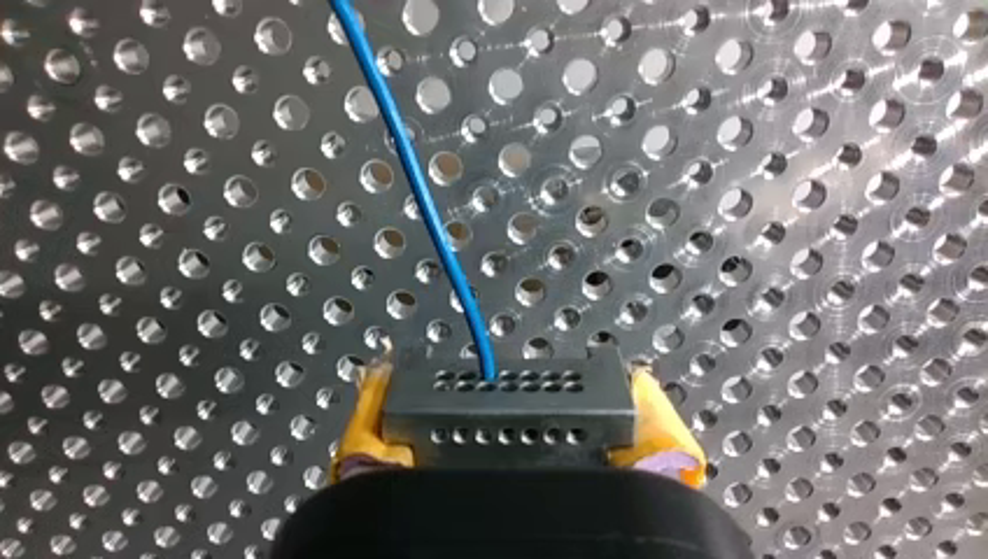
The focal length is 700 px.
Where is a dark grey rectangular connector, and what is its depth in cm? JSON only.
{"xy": [539, 418], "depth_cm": 11.3}
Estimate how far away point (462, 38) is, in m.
0.186
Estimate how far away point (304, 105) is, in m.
0.194
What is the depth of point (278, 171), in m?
0.202
